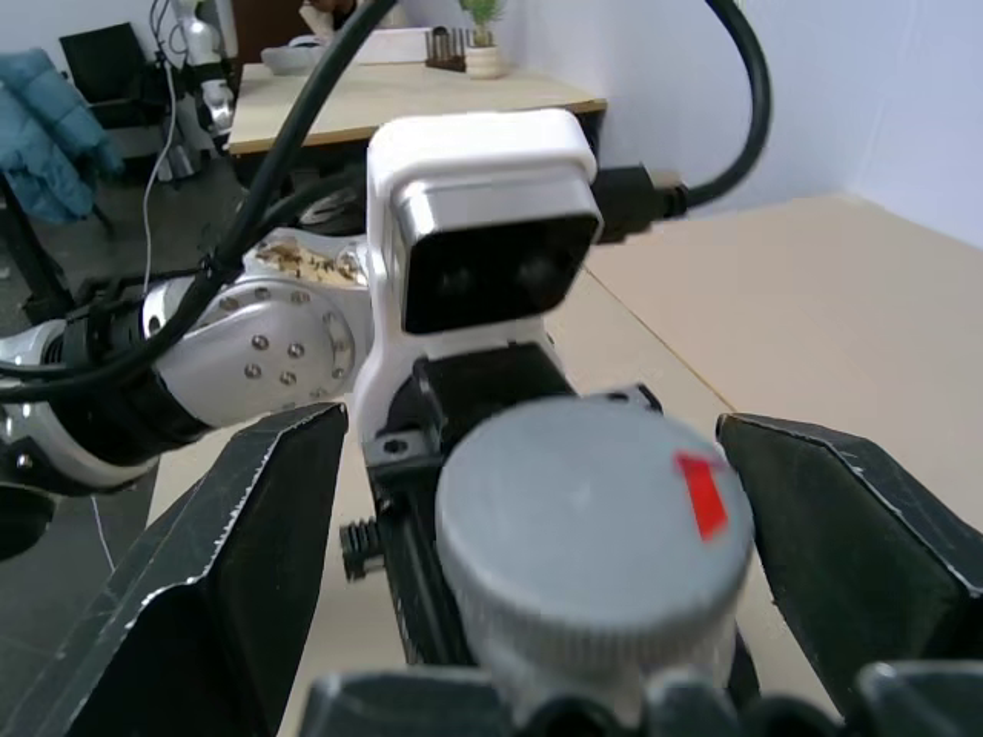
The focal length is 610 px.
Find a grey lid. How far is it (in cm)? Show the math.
Location: (575, 551)
Edges: (436, 531), (751, 531)
Apparent span = 751 − 436 = 315 px
Actual span ≈ 4.4 cm
Distance from the camera = focal length × actual span / apparent span = 610 × 4.4 / 315 = 8.5 cm
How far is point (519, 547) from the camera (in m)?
0.082
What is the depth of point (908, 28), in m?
0.653
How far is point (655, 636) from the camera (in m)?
0.075
